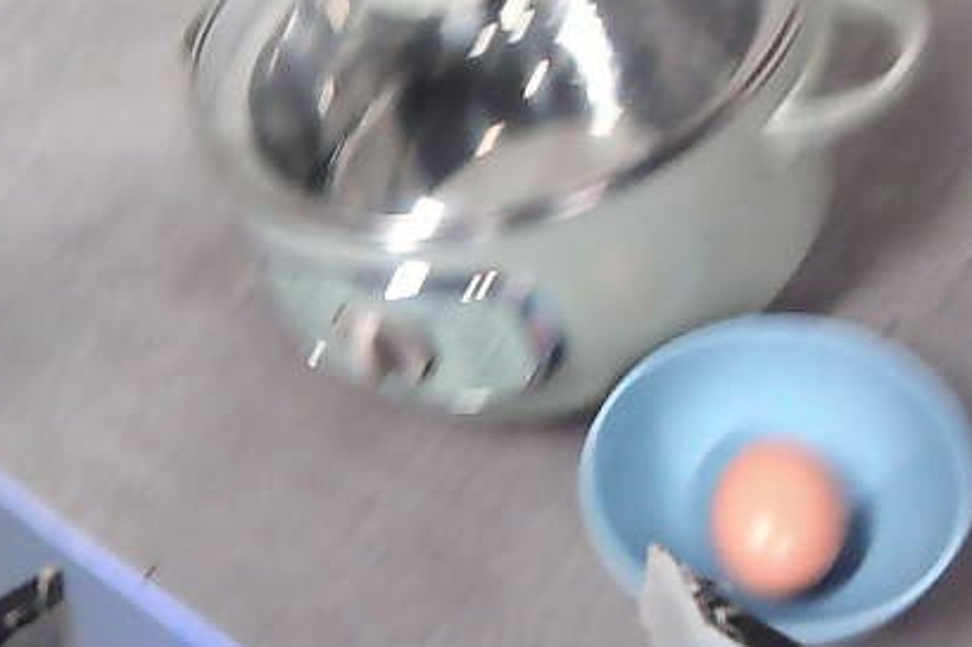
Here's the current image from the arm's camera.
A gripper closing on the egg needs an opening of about 0.045 meters.
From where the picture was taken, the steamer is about 0.501 meters away.
